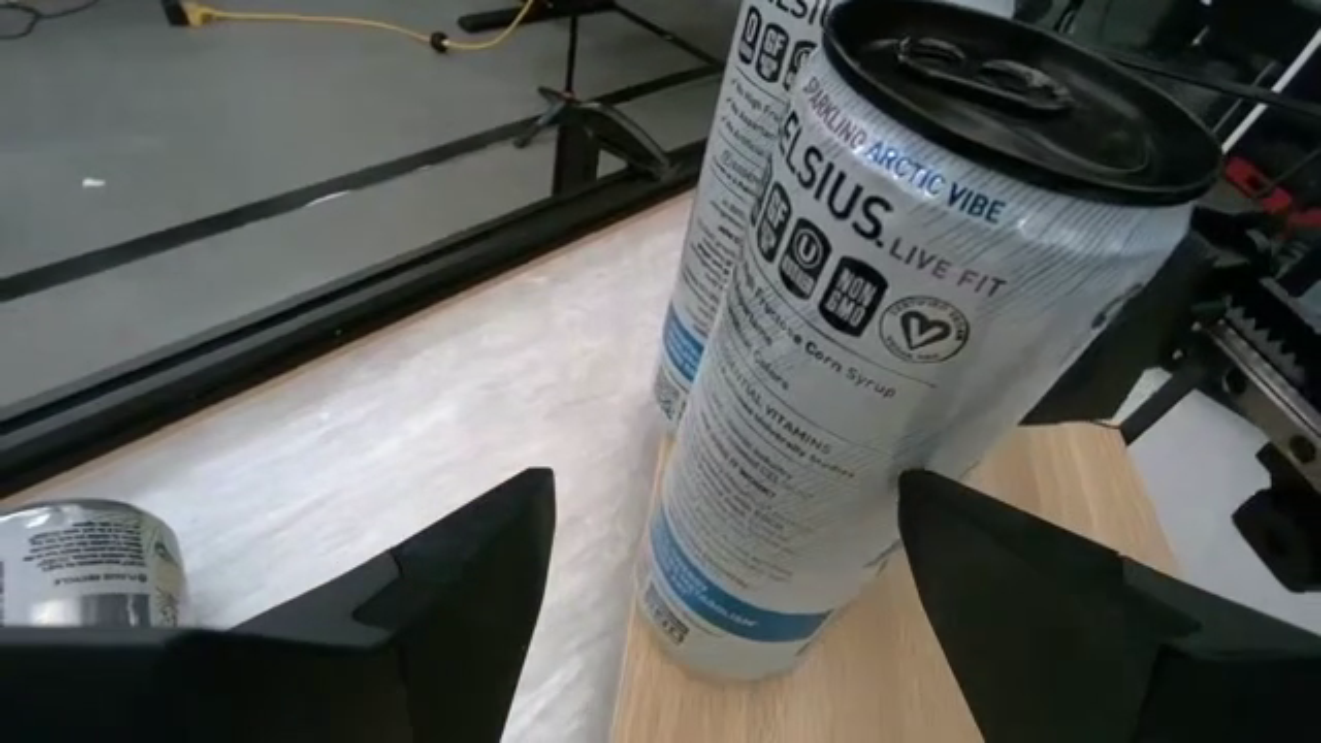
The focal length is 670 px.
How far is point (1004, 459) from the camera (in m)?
0.265
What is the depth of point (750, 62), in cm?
14.8
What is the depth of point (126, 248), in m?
1.417
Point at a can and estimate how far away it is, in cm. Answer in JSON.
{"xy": [993, 172], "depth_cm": 7.5}
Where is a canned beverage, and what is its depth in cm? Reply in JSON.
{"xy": [787, 40], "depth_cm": 13.7}
